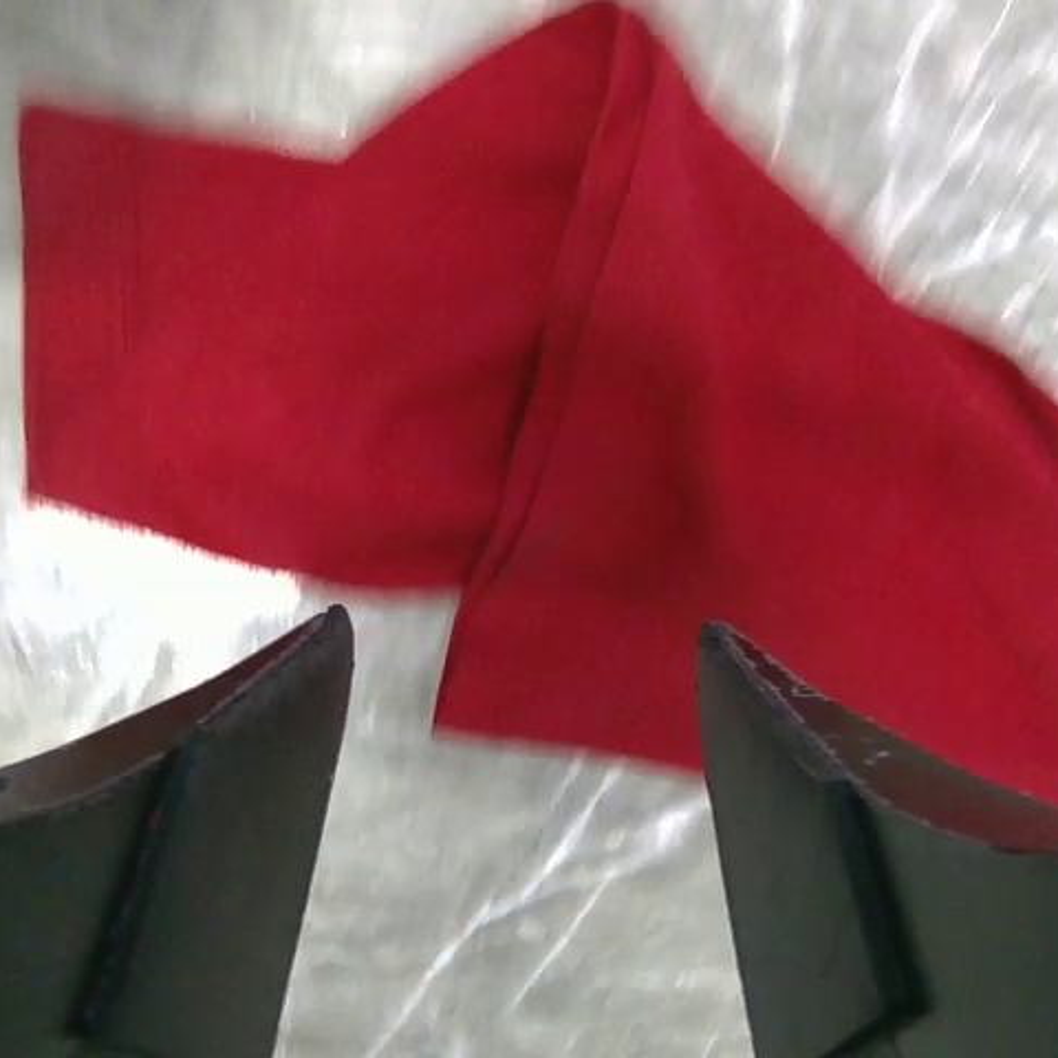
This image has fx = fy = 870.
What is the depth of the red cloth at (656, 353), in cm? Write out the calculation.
Real size: about 18.5 cm
Endpoints: (607, 749), (690, 91)
Apparent size = sqrt((690 - 607)^2 + (749 - 91)^2) = 663 px
Depth = focal length * real size / apparent size = 870 * 18.5 / 663 = 24.3 cm
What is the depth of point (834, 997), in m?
0.076
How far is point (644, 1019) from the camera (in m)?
0.292
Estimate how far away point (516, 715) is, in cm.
25.5
